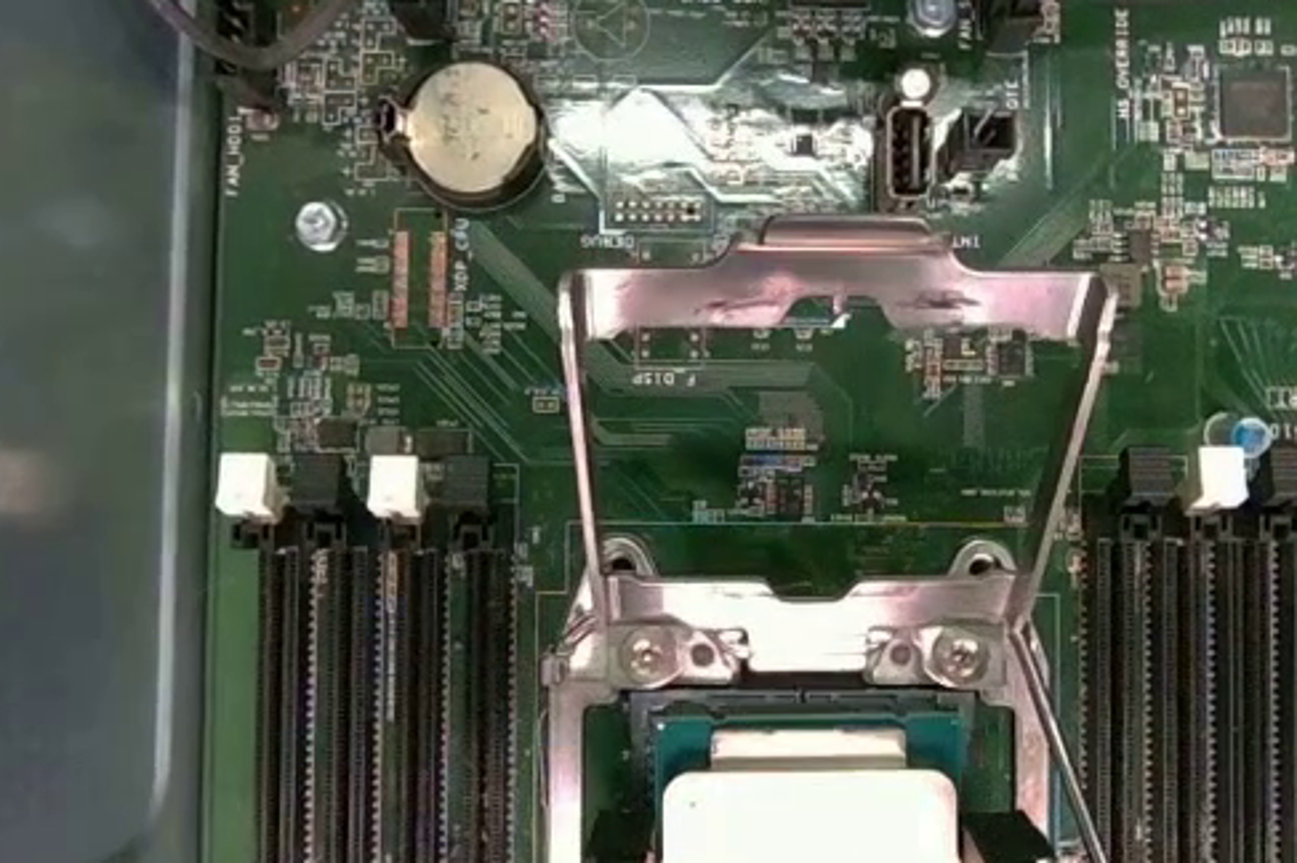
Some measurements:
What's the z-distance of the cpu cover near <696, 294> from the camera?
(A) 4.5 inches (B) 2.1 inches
A
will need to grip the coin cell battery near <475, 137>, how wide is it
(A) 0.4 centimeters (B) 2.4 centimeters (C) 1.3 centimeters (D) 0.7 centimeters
B
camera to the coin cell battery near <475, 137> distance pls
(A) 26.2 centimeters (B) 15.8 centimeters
B
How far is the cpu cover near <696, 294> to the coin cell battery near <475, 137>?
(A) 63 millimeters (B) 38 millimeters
A
